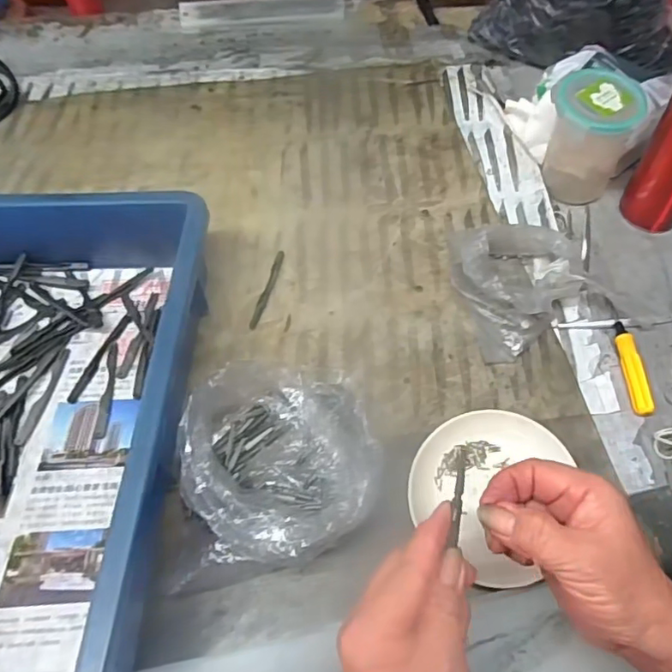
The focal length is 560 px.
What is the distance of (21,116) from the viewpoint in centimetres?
63.9

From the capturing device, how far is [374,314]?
48.1cm

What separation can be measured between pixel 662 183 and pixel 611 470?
271 millimetres

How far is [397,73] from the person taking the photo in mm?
647

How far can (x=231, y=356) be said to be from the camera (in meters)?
0.47

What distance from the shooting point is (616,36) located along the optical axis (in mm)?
558

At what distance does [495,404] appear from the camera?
1.414 ft

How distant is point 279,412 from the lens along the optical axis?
1.369 feet

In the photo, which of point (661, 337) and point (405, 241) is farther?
point (405, 241)

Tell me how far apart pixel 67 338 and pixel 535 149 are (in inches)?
18.26

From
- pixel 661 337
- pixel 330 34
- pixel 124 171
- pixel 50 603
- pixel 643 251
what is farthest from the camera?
pixel 330 34

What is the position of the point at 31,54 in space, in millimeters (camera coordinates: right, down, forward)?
(-334, -318, 691)

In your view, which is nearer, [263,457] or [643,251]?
[263,457]

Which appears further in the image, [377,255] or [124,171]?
[124,171]

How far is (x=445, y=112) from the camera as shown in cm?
61.5

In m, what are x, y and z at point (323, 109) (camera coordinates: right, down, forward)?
(-0.008, -0.248, 0.619)

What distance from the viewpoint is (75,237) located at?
1.643ft

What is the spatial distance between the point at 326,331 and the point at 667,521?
0.958ft

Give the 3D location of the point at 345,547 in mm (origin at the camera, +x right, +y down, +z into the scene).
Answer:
(10, 144, 387)

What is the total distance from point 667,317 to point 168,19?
2.166 feet

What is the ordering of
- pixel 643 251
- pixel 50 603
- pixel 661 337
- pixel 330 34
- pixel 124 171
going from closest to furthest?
pixel 50 603 → pixel 661 337 → pixel 643 251 → pixel 124 171 → pixel 330 34

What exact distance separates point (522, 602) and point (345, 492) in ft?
0.44

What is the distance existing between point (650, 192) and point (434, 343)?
25.6 cm
